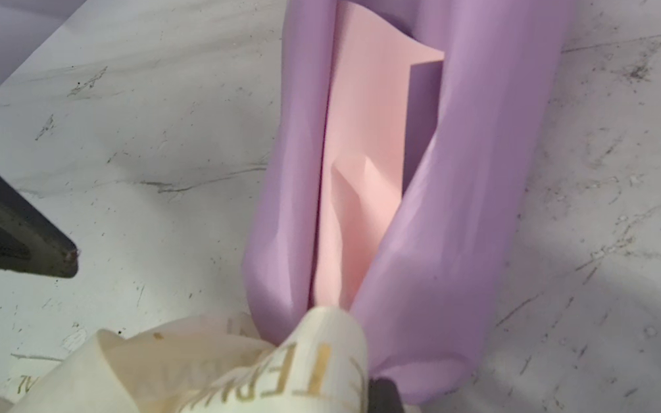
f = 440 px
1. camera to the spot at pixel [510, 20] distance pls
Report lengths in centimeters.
11.9 cm
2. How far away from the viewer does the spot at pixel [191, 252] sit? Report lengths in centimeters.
27.3 cm
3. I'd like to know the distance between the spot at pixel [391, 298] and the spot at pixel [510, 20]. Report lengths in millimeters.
82 mm
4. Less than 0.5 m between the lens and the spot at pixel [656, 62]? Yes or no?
yes
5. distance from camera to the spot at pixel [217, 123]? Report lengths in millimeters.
320 mm
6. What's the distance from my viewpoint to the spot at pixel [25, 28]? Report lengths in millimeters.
571 mm
